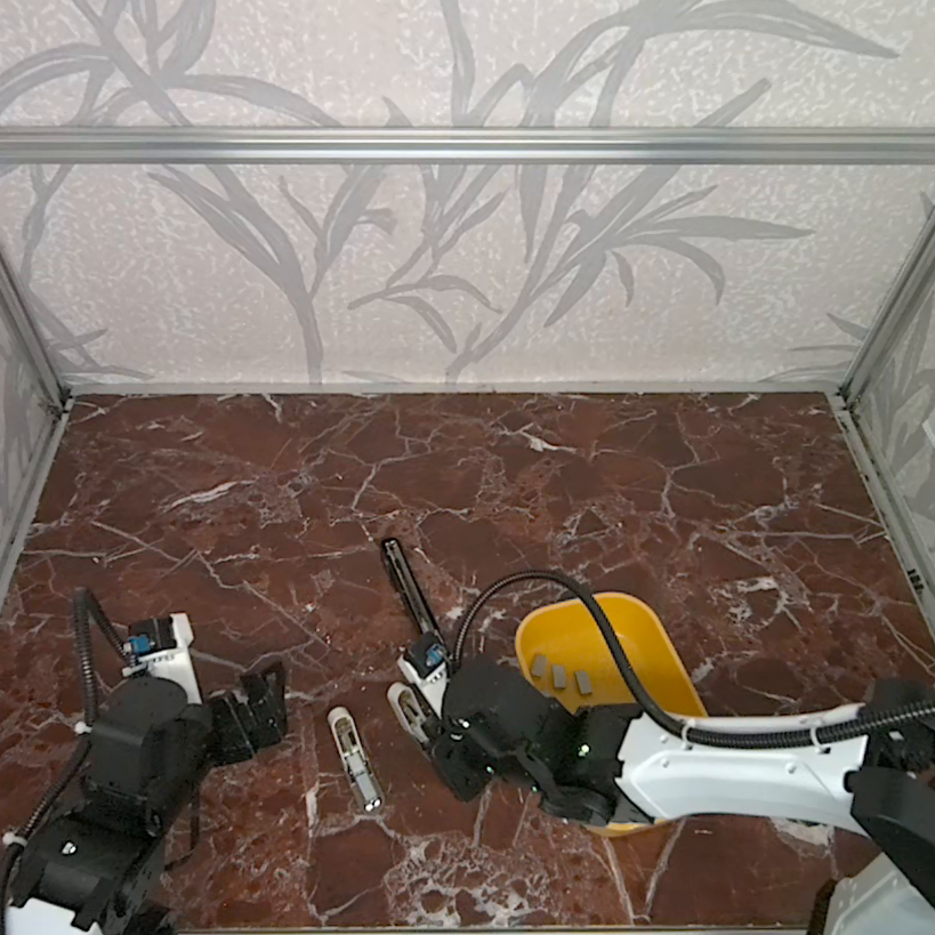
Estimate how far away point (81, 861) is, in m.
0.58
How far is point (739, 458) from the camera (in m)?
1.17
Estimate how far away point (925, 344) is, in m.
1.14
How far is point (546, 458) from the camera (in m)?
1.16
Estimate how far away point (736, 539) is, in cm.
107.8
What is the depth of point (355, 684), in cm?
94.8
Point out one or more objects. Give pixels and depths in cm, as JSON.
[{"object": "black stapler", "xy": [400, 570], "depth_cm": 101.7}]
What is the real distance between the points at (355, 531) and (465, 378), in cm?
32.6
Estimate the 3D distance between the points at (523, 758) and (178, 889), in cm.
39.5
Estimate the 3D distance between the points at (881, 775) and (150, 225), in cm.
97.1
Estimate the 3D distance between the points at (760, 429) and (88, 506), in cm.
93.7
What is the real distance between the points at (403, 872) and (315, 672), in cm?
23.5
